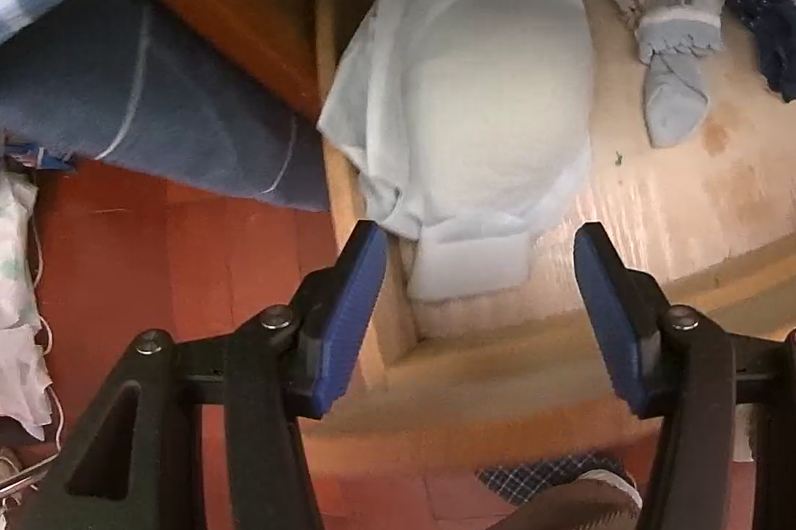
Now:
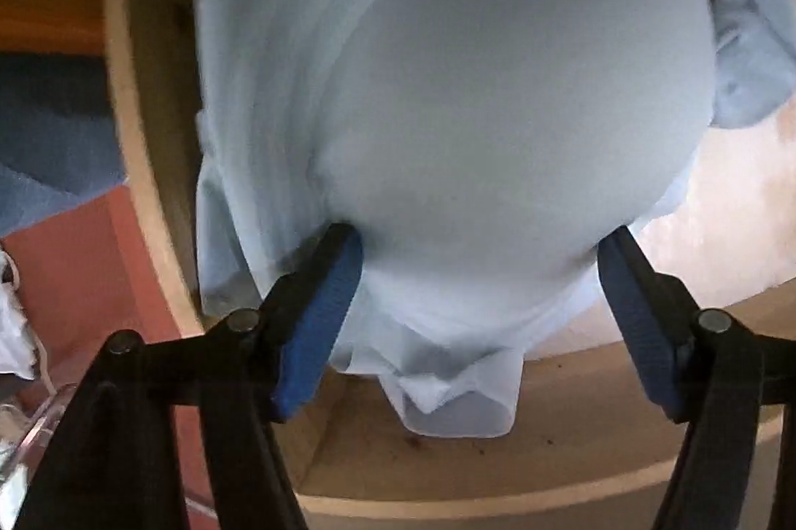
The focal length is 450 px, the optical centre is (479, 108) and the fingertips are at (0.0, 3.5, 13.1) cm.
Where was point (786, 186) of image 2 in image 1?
[722, 184]
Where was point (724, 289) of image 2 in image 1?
[689, 257]
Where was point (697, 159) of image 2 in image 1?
[652, 168]
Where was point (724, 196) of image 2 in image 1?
[676, 192]
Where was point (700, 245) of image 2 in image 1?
[664, 224]
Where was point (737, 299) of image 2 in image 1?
[701, 268]
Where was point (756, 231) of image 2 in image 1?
[705, 215]
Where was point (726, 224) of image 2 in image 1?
[681, 211]
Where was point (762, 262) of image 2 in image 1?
[716, 237]
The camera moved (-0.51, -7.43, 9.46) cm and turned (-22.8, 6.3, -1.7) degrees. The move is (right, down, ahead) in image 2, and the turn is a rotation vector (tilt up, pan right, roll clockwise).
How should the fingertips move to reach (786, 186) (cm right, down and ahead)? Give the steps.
Same point in image 1: (722, 184)
Lens distortion: noticeable, but triangulation still works here
Corrected for the turn = (722, 184) rotated by (22.8, -6.3, 1.7) degrees = (663, 9)
Disparity in y = 9 - 186 = -177 px
Pixels from centre = 9 - 108 = -99 px
Depth = (focal length * move down - pixels from centre * move ahead) / disparity = (450 * (-7.43) - (-99) * 9.46) / (-177) = (-3343.5 - (-936.54)) / (-177) = -2406.96 / (-177) = 13.6 cm
Right of the camera ≈ 11.3 cm
Down from the camera ≈ 2.9 cm
Offset = (right, down, depth) - fingertips = (11.3, 2.9, 13.6) - (0.0, 3.5, 13.1) = (11.3, -0.6, 0.5) cm
Is that point where the fingertips would close? no
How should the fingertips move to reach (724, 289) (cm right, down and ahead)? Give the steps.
Same point in image 1: (689, 257)
Lens distortion: noticeable, but triangulation still works here
Corrected for the turn = (689, 257) rotated by (22.8, -6.3, 1.7) degrees = (621, 75)
Disparity in y = 75 - 289 = -214 px
Pixels from centre = 75 - 108 = -33 px
Depth = (focal length * move down - pixels from centre * move ahead) / disparity = (450 * (-7.43) - (-33) * 9.46) / (-214) = (-3343.5 - (-312.18)) / (-214) = -3031.32 / (-214) = 14.2 cm
Right of the camera ≈ 9.3 cm
Down from the camera ≈ 6.9 cm
Offset = (right, down, depth) - fingertips = (9.3, 6.9, 14.2) - (0.0, 3.5, 13.1) = (9.3, 3.4, 1.1) cm
Is that point where the fingertips would close? no
